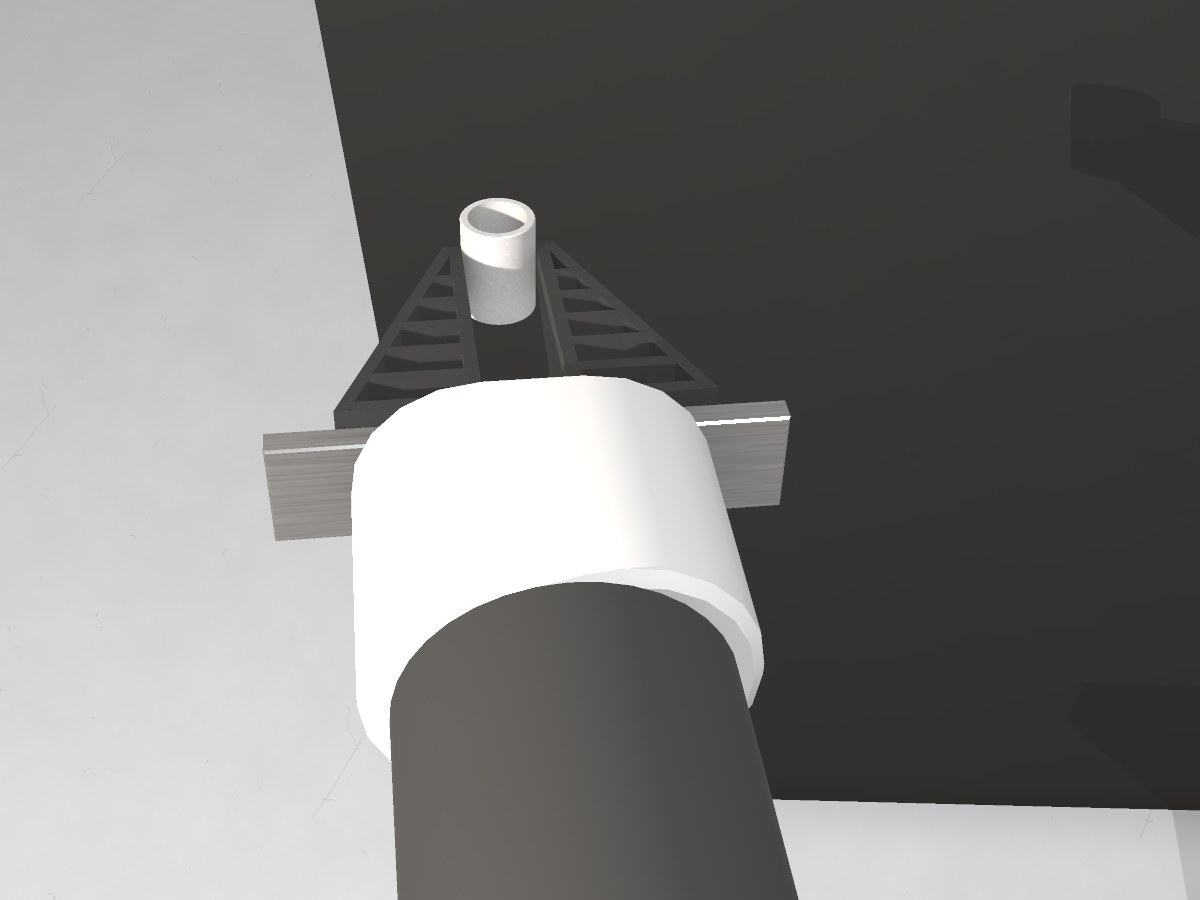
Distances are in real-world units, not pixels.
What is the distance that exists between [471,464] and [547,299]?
0.268 ft

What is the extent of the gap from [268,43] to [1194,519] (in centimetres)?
107.3

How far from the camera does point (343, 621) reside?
1.247 meters

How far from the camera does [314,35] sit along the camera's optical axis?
161.6 cm

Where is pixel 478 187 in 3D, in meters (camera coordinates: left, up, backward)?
(0.049, 0.105, -0.667)

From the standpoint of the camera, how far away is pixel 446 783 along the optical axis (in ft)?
0.800

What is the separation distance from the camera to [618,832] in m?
0.227

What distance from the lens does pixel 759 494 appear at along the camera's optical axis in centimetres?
33.8

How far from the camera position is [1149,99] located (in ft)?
2.025

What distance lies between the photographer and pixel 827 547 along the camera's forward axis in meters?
0.885

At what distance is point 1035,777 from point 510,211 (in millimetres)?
845

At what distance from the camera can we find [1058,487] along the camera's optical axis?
831 mm

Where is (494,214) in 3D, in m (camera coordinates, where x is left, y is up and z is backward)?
(0.025, 0.055, -0.387)

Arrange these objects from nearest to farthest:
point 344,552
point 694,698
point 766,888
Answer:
1. point 766,888
2. point 694,698
3. point 344,552

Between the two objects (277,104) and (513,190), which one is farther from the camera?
(277,104)

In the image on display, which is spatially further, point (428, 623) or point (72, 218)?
point (72, 218)

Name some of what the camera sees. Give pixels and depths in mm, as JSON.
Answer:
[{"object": "cap", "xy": [499, 260], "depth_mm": 376}]

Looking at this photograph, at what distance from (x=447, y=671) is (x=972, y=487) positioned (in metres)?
0.612
